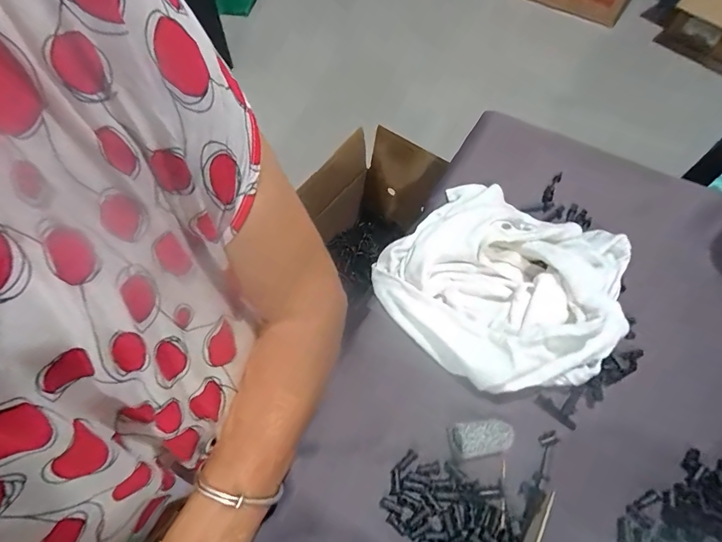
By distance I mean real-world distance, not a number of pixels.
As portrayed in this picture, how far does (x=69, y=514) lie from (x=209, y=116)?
0.200m

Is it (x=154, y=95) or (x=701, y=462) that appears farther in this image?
(x=701, y=462)

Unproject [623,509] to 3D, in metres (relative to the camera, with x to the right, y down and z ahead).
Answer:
(0.192, 0.174, 0.280)

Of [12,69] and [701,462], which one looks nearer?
[12,69]

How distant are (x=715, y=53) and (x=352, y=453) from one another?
1.824m

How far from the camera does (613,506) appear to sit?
0.281 meters

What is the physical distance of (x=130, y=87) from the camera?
15.6cm

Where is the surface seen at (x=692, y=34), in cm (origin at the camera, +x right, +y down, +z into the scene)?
(114.6, -81.9, 132.2)

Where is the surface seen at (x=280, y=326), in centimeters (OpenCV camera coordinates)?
(-5.6, 3.9, 26.8)

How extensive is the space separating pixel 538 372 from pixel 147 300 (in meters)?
0.277

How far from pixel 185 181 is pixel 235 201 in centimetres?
2.9

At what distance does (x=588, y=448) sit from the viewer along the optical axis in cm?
30.2

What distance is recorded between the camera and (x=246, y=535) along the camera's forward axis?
22.5 cm

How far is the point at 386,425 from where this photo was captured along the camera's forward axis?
30.0 cm

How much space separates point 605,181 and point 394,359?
344 millimetres

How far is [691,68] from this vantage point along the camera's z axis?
141.2 cm

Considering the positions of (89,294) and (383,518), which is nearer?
(89,294)

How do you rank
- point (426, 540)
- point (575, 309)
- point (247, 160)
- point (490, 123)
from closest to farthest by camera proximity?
point (247, 160), point (426, 540), point (575, 309), point (490, 123)

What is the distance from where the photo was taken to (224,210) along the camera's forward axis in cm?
20.2

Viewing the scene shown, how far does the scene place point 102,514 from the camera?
0.198m

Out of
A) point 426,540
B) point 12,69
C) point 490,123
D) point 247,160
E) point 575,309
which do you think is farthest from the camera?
point 490,123

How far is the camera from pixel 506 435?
0.294 metres

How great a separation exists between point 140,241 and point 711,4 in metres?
1.845
